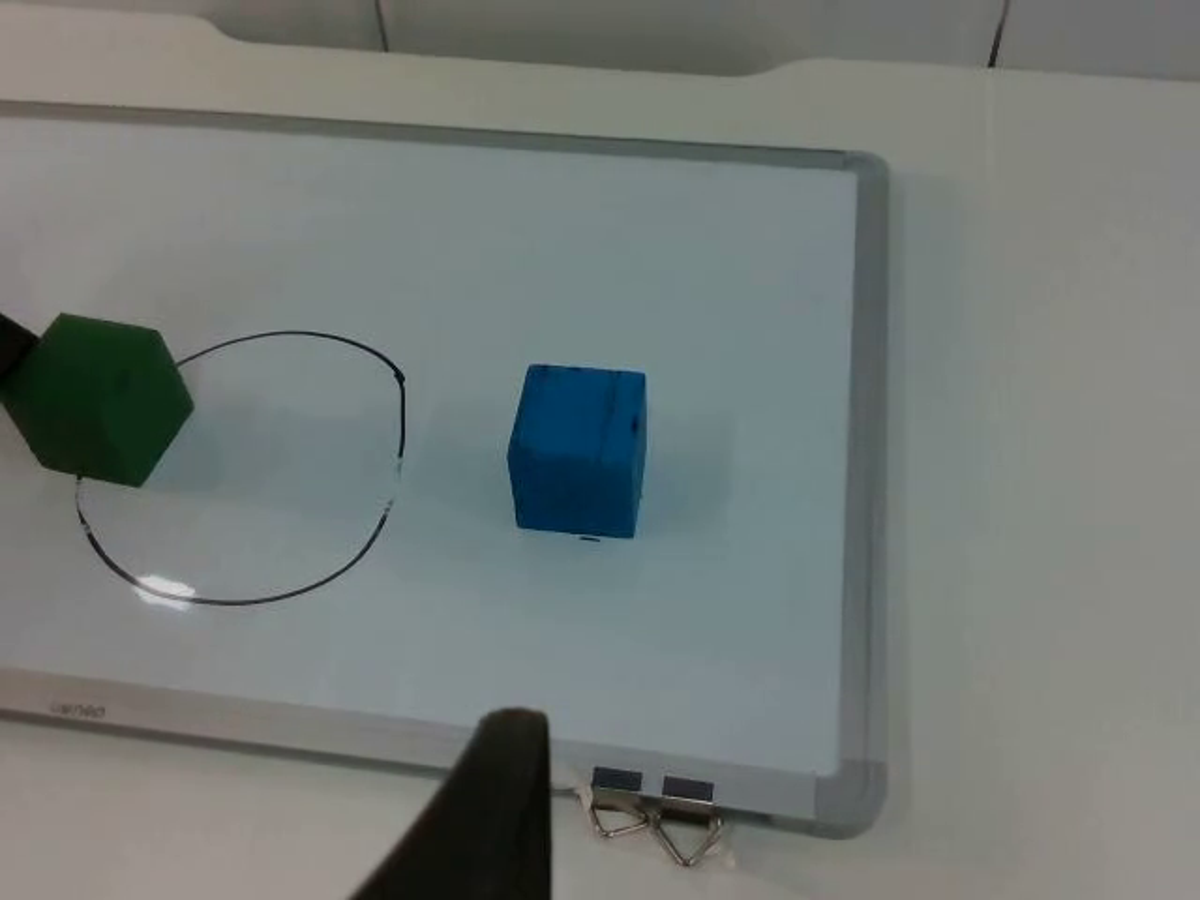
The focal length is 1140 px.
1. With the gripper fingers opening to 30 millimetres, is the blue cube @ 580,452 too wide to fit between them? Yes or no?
yes
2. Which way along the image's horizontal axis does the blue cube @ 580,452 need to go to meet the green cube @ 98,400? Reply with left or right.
left
